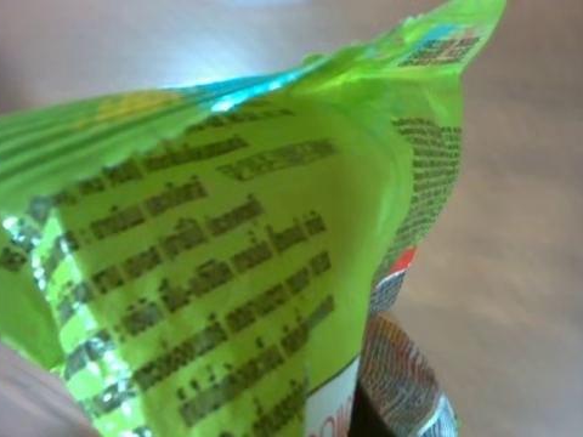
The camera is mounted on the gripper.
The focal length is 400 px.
Need depth of point x=470, y=135 from the camera. No need to be exact. Say it as you would aloud. Answer: Two hundred sixty-nine millimetres.
If I'm looking through this camera, how far away is point x=485, y=117? No need to be exact. Say it as you would aloud. Answer: Two hundred sixty-four millimetres.
Along the viewing direction, how far away is point x=511, y=120? No need to be exact. Say it as you would aloud. Answer: Two hundred fifty-seven millimetres.
Find the depth of point x=430, y=290. No need to be exact. Say it as you would aloud. Answer: Two hundred ninety millimetres.
Distance of point x=538, y=250 from camera < 130 millimetres? Answer: No.
Based on this photo, what's the distance between point x=430, y=290 and point x=470, y=135? No need to be exact. Say it as you would aloud. Answer: One hundred sixteen millimetres.
Measure point x=565, y=398 to point x=511, y=120, straight line. No need to be exact. Say it as you would aloud. Answer: One hundred ninety-three millimetres.
